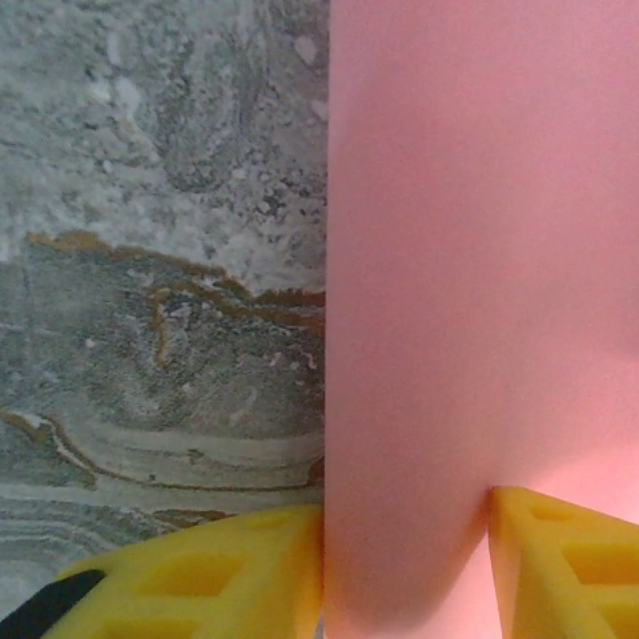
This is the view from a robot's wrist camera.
How far is the marble located at (144, 136) from the tool's pointing line, up or down, in the wrist camera image, in centimetres?
Up: 6.5 cm.
lateral delta fingertips to the marble located at (144, 136)
Answer in centimetres.
Left: 3.0 cm.
